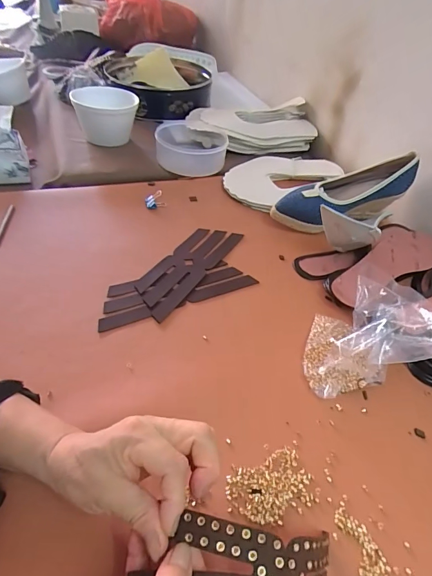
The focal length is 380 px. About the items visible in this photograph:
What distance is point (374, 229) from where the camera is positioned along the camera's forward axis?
529 mm

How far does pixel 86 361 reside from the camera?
1.349 feet

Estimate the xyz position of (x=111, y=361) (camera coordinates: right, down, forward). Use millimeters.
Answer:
(-115, 81, 414)

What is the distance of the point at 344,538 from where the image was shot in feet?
1.041

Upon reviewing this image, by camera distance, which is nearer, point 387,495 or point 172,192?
point 387,495

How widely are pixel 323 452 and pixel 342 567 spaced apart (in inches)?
3.59

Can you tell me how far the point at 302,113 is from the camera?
2.741 ft

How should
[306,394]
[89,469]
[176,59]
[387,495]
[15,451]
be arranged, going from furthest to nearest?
[176,59], [306,394], [387,495], [15,451], [89,469]

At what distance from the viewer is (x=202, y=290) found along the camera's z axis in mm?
508

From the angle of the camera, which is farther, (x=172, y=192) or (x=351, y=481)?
(x=172, y=192)

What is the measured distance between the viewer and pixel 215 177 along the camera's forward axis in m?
0.714

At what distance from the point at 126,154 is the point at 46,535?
643 millimetres

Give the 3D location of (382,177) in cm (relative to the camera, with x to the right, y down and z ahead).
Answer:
(26.9, -17.9, 60.8)

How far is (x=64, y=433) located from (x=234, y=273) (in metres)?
0.319

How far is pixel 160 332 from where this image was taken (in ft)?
1.490

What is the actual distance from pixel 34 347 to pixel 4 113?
49.0cm

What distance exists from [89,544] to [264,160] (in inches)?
26.93

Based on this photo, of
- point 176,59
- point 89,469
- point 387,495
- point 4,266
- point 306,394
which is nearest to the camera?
point 89,469

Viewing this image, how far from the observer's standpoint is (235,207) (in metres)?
0.660

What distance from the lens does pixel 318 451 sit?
0.367 metres

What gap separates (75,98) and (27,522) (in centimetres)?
68.5

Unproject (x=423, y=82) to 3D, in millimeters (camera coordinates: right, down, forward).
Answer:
(351, -348, 634)

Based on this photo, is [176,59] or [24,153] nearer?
[24,153]
